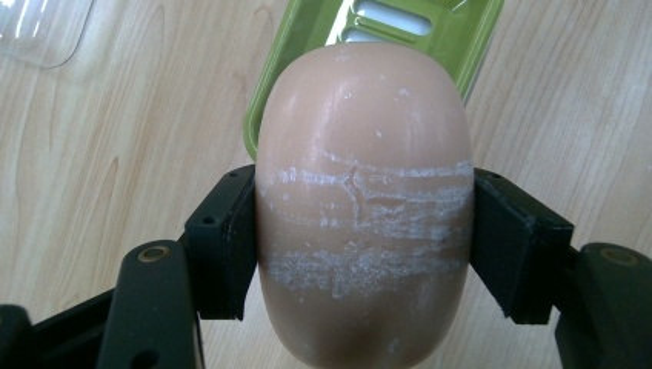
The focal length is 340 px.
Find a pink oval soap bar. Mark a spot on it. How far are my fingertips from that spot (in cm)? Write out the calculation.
Where the fingertips would meet: at (355, 190), depth ≈ 11.2 cm
Pink oval soap bar: at (365, 166), depth ≈ 6.9 cm
Ahead = object depth − fingertip depth = 6.9 − 11.2 = -4.3 cm
Right of the fingertips ≈ -0.2 cm
Down from the fingertips ≈ -0.6 cm
Distance = √(ahead² + right² + down²) = √((-4.3)² + (-0.2)² + (-0.6)²) = 4.3 cm
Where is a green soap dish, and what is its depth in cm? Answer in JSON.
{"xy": [445, 26], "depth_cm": 17.1}
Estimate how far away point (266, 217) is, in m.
0.078
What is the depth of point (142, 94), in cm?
20.3
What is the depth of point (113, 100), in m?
0.205
